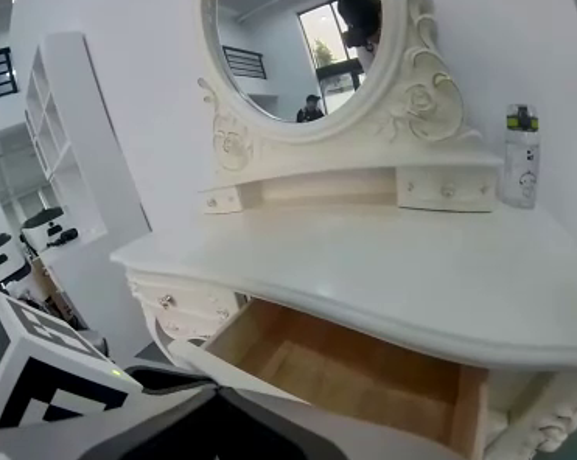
In this image, the depth of point [104, 204] is roughly 0.973 m.
In this image, the depth of point [202, 300] is roughly 0.397 m.
In this image, the depth of the drawer located at [353, 379] is roughly 0.275 m.
In this image, the depth of point [167, 210] is roughly 1.033 m.
In this image, the depth of point [414, 135] is roughly 0.480 m.
